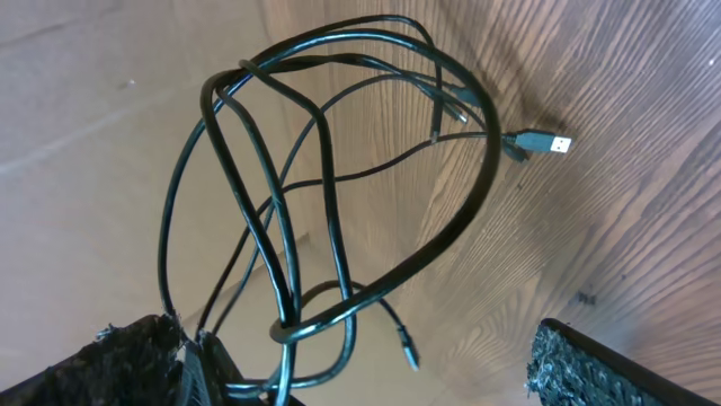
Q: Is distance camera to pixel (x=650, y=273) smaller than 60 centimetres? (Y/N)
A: Y.
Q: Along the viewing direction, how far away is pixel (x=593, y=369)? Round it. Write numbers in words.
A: Seven centimetres.
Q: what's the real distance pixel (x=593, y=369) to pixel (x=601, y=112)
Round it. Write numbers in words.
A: Twenty-six centimetres.
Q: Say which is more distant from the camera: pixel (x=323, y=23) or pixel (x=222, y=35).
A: Pixel (x=222, y=35).
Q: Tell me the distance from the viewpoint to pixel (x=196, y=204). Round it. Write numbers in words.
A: Seventy-five centimetres.
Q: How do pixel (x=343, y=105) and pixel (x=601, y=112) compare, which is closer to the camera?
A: Pixel (x=601, y=112).
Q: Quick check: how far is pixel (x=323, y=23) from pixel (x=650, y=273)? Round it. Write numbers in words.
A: Forty-four centimetres.
